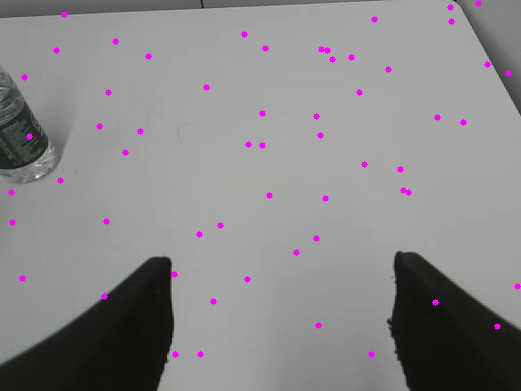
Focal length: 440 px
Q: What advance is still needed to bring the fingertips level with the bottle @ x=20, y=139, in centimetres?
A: About 29.3cm
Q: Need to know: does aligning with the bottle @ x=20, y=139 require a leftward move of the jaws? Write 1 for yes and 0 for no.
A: 1
